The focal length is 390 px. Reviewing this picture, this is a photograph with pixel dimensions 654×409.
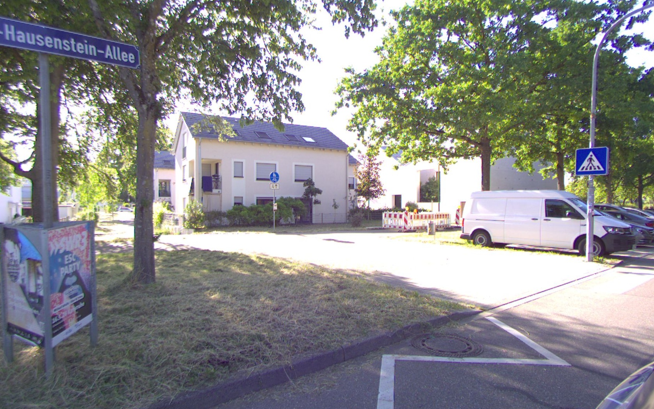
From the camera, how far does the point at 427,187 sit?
176 ft

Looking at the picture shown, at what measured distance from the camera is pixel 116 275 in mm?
6672

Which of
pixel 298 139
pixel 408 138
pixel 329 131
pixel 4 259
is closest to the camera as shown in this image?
pixel 4 259

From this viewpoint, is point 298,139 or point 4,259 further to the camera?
point 298,139

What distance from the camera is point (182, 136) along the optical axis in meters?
35.4

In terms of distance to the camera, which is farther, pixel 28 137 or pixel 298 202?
pixel 298 202

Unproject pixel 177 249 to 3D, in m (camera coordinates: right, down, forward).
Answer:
(-4.49, 1.32, 11.43)

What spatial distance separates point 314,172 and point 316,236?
1867 centimetres

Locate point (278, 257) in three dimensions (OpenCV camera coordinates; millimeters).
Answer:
(-1363, 1442, 10854)

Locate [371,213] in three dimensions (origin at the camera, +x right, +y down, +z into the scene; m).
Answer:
(4.79, 0.88, 42.26)

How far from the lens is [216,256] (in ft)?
32.5

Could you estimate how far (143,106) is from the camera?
5603 mm

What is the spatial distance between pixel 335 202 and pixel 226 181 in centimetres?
969

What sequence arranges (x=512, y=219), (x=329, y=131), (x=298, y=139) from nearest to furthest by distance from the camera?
(x=512, y=219) < (x=298, y=139) < (x=329, y=131)

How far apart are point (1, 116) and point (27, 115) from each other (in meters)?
2.73

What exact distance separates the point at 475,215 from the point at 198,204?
22169 mm

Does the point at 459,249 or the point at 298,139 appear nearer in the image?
the point at 459,249

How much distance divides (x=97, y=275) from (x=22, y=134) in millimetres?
12374

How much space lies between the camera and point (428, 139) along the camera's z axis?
2526 cm

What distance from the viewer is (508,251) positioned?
12736 millimetres

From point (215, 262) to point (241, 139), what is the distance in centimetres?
2455

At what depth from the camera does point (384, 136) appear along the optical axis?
23175 millimetres

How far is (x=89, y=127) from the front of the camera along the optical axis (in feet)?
63.6
